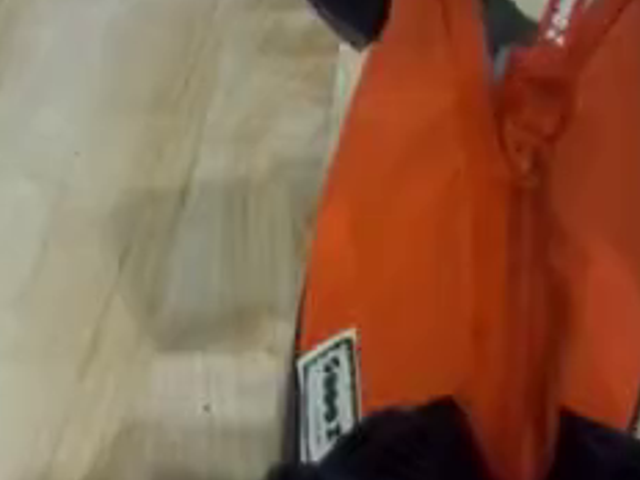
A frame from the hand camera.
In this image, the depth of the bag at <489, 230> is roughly 21 centimeters.
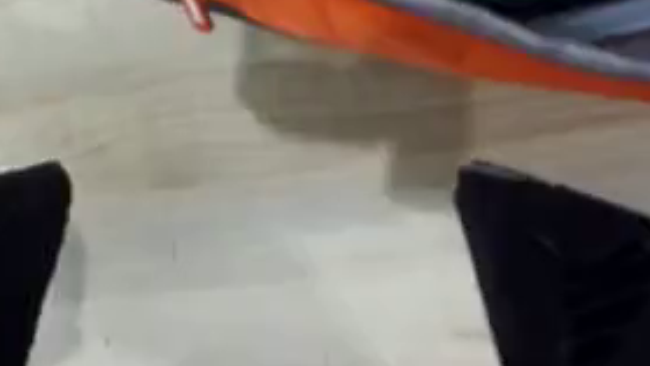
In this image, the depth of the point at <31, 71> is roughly 36 centimeters.
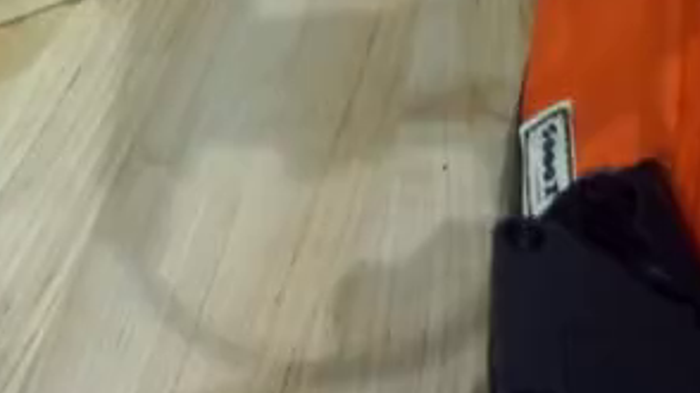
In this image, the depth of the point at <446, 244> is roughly 27 centimeters.
